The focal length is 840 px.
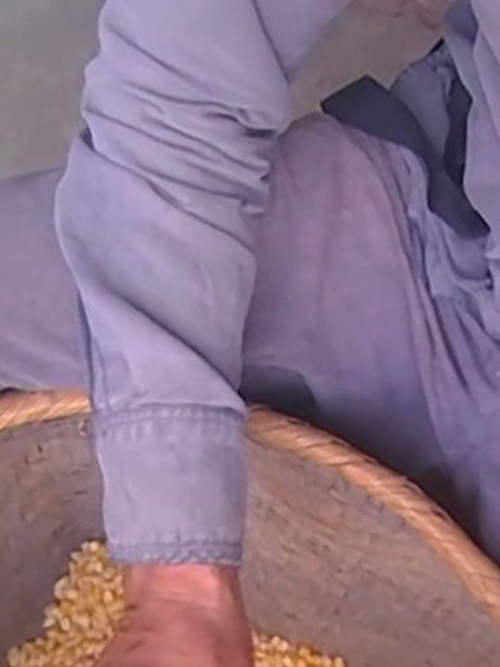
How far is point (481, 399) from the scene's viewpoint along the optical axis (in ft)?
1.424

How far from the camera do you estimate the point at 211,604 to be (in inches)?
13.15

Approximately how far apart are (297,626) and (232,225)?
42.1 cm

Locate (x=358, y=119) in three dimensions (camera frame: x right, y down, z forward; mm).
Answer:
(66, -131, 510)

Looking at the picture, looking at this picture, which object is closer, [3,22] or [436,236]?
[436,236]

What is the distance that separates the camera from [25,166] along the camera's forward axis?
44.20 inches

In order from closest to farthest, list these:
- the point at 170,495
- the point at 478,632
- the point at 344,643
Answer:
the point at 170,495, the point at 478,632, the point at 344,643

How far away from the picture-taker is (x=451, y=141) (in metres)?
0.477

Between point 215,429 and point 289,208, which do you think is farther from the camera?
point 289,208

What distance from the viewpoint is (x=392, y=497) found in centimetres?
43.0

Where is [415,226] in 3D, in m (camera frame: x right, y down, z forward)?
(0.093, -0.060, 0.473)

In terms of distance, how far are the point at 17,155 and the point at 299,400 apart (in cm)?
75.2

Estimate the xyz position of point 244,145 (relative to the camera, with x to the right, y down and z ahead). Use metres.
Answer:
(-0.003, -0.089, 0.394)

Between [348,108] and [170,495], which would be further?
[348,108]

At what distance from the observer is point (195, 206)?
0.377 meters

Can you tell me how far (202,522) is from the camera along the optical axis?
1.118ft

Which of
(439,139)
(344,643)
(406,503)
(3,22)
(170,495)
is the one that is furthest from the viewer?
(3,22)

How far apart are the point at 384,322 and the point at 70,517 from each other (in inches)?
14.83

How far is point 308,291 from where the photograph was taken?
18.19 inches

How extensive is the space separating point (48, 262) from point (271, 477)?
0.203m

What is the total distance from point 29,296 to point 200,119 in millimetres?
122

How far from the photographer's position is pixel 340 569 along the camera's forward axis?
1.888 ft

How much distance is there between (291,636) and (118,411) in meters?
0.419
